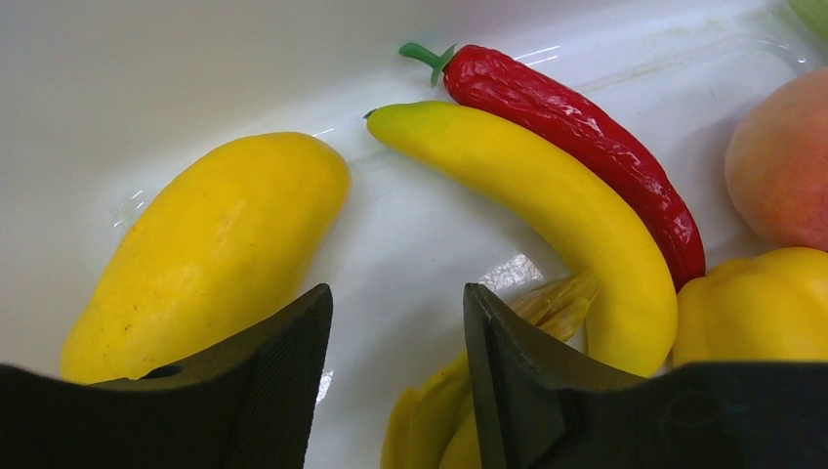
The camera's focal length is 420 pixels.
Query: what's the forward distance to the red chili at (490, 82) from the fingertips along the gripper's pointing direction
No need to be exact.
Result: 0.07 metres
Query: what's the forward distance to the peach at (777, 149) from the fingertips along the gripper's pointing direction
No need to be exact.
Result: 0.03 metres
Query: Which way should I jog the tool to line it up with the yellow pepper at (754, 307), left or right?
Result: right
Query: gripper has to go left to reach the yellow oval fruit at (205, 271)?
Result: yes
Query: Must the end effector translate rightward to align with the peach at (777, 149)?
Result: yes
